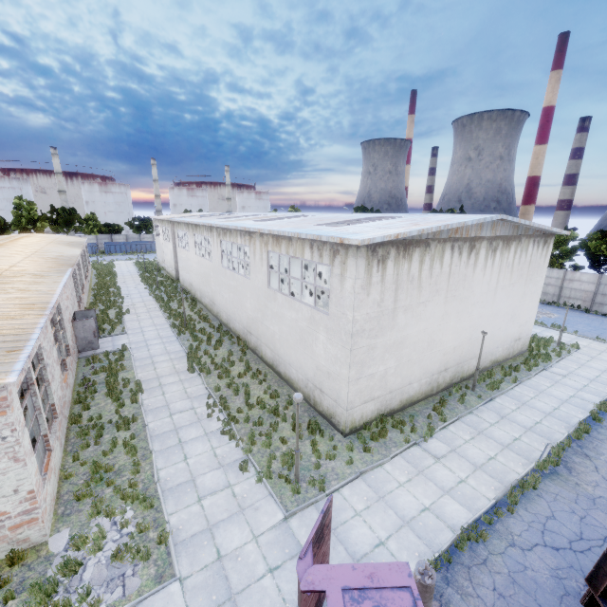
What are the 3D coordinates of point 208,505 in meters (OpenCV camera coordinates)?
(-3.01, 6.37, 9.59)

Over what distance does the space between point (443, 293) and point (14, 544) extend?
1671 cm

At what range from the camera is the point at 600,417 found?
45.0 ft

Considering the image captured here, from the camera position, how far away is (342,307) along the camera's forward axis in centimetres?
1150

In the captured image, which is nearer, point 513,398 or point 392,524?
point 392,524

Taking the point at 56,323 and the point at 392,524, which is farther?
the point at 56,323

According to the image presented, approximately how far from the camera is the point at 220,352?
2014 cm

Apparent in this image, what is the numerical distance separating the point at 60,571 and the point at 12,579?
132 cm

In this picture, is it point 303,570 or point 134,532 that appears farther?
point 134,532

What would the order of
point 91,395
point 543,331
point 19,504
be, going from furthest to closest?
point 543,331 → point 91,395 → point 19,504

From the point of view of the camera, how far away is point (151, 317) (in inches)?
1049

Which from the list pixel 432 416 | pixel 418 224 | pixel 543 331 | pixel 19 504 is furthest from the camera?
pixel 543 331

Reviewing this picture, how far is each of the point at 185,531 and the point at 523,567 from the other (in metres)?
9.25

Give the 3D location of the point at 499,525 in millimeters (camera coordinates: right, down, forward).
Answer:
(5868, 6664, 9094)

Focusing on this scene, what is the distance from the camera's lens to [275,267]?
135 feet

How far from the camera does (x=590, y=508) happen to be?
9688mm

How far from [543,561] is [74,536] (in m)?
12.5

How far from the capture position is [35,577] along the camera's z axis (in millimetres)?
7625

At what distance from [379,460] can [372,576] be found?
6.84 meters

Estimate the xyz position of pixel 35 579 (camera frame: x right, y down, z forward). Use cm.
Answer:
(-670, 689, 759)

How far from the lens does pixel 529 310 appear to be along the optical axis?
1962 centimetres

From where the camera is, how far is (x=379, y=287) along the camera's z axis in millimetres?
11508

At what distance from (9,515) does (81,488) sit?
1916mm
